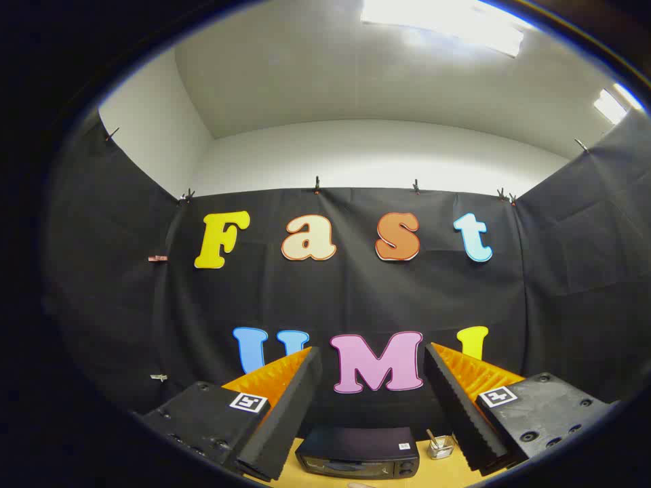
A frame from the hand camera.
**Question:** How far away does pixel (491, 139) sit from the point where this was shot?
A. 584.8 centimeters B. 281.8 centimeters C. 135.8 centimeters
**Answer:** C. 135.8 centimeters

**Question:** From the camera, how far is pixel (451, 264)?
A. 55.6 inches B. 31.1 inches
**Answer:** B. 31.1 inches

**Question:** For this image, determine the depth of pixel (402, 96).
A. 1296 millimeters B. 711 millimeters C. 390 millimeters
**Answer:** A. 1296 millimeters

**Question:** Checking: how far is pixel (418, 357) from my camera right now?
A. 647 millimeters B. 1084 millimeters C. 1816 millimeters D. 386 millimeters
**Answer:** A. 647 millimeters

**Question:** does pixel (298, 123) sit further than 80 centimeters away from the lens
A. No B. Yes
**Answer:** B. Yes

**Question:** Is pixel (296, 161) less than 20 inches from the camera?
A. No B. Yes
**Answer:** A. No

